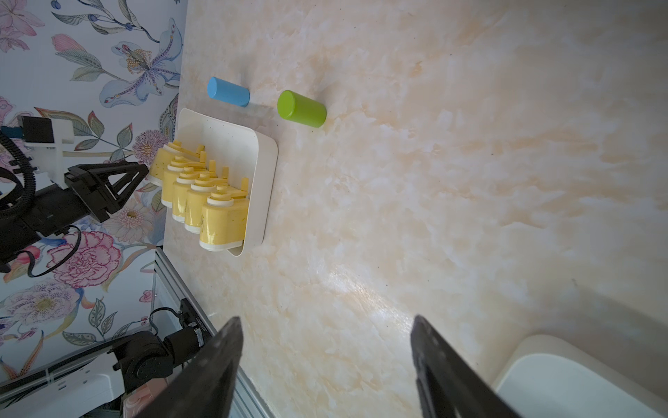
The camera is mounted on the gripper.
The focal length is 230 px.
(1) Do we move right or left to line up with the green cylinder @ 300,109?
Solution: Left.
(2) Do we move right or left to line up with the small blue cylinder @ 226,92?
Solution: Left.
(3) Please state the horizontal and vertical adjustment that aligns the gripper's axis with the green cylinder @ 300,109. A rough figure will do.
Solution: Left 3cm; up 6cm.
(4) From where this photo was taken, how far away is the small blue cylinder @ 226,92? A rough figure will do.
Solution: 36cm.
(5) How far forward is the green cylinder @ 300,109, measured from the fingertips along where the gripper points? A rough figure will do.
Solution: 21cm.
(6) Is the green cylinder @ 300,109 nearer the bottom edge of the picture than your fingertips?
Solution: No.
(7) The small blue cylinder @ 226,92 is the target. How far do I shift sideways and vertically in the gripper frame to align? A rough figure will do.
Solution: Left 16cm; up 7cm.
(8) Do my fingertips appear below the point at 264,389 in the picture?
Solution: No.
